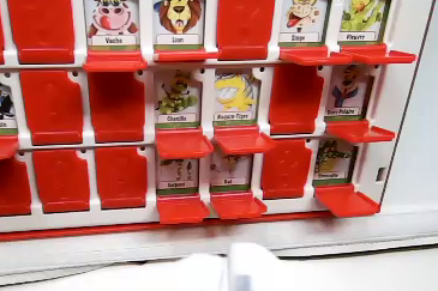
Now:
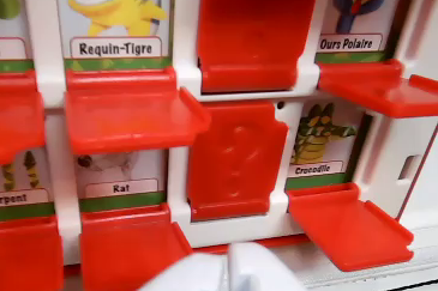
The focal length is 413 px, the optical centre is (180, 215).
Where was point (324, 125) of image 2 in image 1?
[332, 151]
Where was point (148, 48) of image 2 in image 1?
[246, 116]
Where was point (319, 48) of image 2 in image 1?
[326, 114]
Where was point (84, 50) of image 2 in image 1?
[219, 117]
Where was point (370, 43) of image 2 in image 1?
[353, 111]
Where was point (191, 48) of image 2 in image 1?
[266, 115]
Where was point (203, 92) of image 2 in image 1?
[271, 134]
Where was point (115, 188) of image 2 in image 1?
[225, 181]
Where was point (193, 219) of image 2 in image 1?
[264, 197]
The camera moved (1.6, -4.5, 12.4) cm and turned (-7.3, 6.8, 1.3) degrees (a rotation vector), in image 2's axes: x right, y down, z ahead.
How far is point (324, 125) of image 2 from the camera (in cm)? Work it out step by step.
Same point in image 1: (332, 151)
Lens distortion: small
Corrected for the turn = (332, 151) rotated by (7.3, -6.8, -1.3) degrees = (280, 96)
Shift in x = 280 − 324 = -44 px
Pixels from centre = 280 − 180 = 100 px
Depth = (focal length × move right − pixels from centre × move ahead) ÷ shift = (413 × 1.6 − 100 × 12.4) ÷ (-44) = (660.8 − 1240) ÷ (-44) = -579.2 ÷ (-44) = 13.2 cm
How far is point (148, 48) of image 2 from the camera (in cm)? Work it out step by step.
Same point in image 1: (246, 116)
Lens distortion: small
Corrected for the turn = (246, 116) rotated by (7.3, -6.8, -1.3) degrees = (195, 59)
Shift in x = 195 − 148 = 47 px
Pixels from centre = 195 − 180 = 15 px
Depth = (focal length × move right − pixels from centre × move ahead) ÷ shift = (413 × 1.6 − 15 × 12.4) ÷ 47 = (660.8 − 186) ÷ 47 = 474.8 ÷ 47 = 10.1 cm
